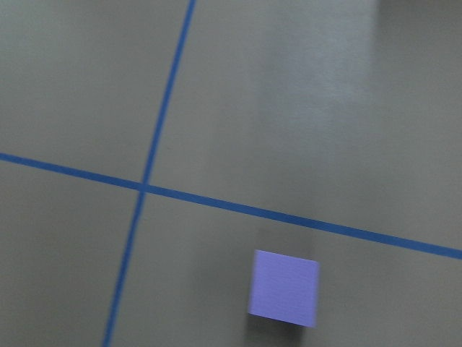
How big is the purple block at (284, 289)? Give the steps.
Real size ≈ 6.0 cm
Edge pixels: (279, 320), (291, 257)
Apparent size = sqrt((291 - 279)^2 + (320 - 257)^2) = 64 px
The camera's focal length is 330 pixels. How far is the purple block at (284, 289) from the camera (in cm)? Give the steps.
Depth = focal length * real size / apparent size = 330 * 6.0 / 64 = 30.9 cm
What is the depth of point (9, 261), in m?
0.433
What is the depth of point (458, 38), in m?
0.416
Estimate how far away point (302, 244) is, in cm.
38.7
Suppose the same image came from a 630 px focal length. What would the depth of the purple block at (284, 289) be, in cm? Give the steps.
Depth = focal length * real size / apparent size = 630 * 6.0 / 64 = 59.1 cm
